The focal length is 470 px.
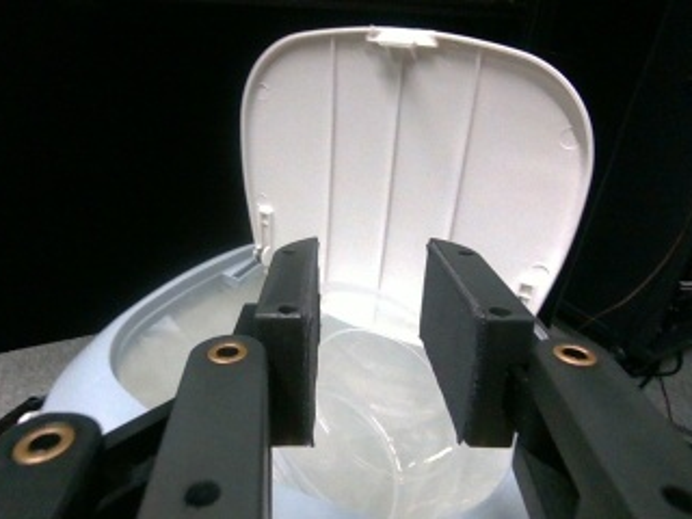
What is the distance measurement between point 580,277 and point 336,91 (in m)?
1.44

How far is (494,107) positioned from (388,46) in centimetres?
5.1

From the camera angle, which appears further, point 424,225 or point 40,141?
point 40,141

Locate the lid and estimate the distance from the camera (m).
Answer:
(409, 152), 0.218 m

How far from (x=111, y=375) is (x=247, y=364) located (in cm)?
13.5

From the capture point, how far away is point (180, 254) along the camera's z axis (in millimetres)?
1207

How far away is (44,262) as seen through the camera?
3.567 feet

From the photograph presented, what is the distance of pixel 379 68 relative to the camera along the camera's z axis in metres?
0.21

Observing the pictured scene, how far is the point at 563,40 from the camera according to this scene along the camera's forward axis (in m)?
1.22

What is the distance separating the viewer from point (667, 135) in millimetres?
1193

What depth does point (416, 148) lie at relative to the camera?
21.5 centimetres

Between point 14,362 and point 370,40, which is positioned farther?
point 14,362

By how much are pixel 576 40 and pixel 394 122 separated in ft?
4.06

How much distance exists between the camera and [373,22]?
1056 millimetres

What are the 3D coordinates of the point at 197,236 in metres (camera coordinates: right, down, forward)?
(-0.383, -0.059, 1.197)

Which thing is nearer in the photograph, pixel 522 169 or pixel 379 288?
pixel 522 169

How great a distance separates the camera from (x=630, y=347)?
1462mm

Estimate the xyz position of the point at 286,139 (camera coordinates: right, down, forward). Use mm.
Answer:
(-31, -62, 243)
